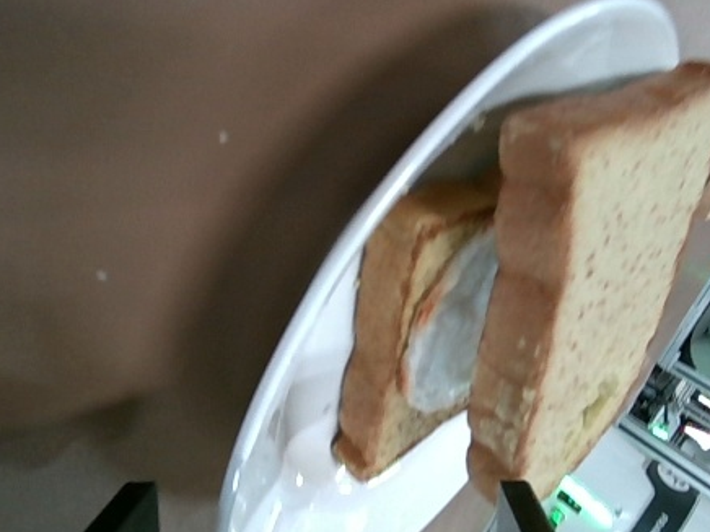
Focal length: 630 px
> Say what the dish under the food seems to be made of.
It seems to be made of glossy ceramic or hard plastic.
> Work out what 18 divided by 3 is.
18 divided by 3 is 6.
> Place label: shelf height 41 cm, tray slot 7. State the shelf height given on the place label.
The shelf height is 41 cm.
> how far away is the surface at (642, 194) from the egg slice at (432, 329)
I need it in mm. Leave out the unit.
70
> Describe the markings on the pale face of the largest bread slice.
Small reddish-brown speckles
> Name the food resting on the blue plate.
The plate is white; it holds bread.
